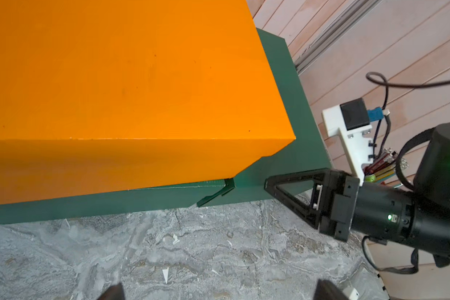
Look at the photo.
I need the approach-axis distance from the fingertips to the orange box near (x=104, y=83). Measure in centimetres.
about 10.0 cm

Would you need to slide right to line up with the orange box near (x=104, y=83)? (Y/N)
N

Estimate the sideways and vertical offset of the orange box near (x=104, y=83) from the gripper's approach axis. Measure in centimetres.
left: 7.7 cm, then up: 5.4 cm

